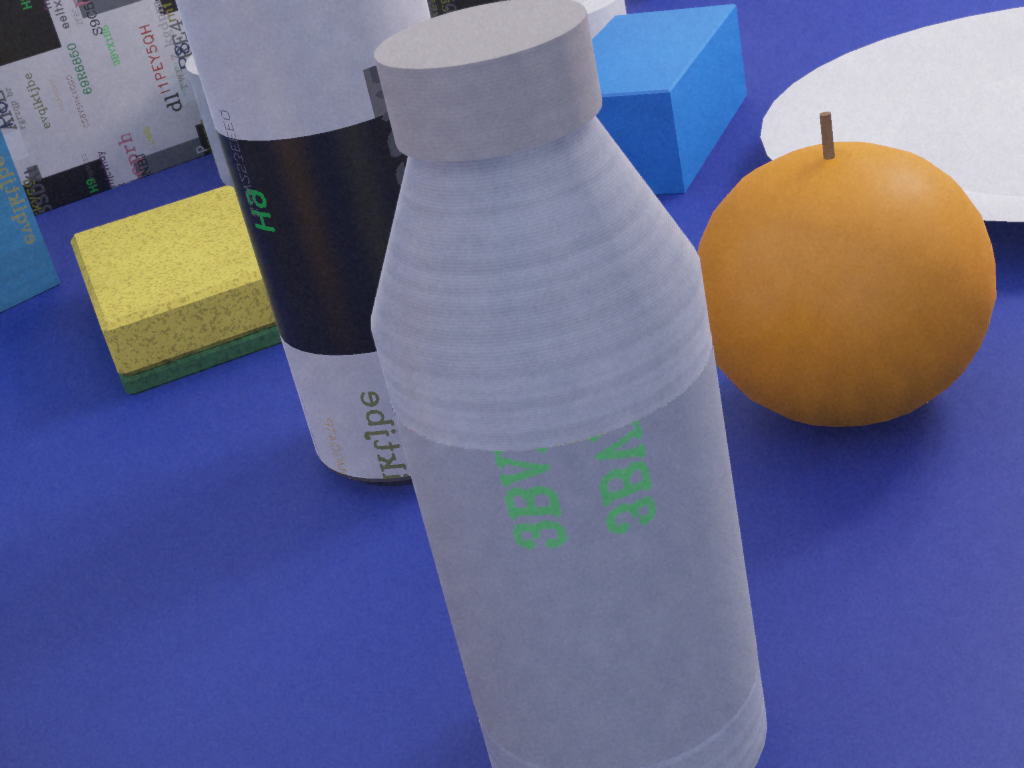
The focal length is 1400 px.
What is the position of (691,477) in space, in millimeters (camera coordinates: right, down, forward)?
(27, 14, 209)

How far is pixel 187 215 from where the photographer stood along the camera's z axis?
0.48 meters

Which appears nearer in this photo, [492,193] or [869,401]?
[492,193]

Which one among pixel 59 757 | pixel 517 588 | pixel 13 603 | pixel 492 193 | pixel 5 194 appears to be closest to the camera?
pixel 492 193

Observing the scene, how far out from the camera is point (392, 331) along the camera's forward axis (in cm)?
20.2

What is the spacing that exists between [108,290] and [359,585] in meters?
0.17

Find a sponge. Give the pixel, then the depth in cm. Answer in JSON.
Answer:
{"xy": [176, 289], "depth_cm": 41.9}

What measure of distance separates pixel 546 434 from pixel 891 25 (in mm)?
447

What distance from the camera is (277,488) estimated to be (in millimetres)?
355

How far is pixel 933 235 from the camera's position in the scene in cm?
29.3

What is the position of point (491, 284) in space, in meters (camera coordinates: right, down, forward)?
(-0.003, -0.014, 0.191)

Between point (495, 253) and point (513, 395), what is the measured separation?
0.064 ft

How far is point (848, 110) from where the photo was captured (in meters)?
0.48

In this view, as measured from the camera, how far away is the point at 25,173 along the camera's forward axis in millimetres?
580

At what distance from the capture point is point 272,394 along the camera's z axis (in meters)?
0.40

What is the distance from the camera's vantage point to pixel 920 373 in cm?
30.0

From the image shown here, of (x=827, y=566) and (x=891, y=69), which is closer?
(x=827, y=566)

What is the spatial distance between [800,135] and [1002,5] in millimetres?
178
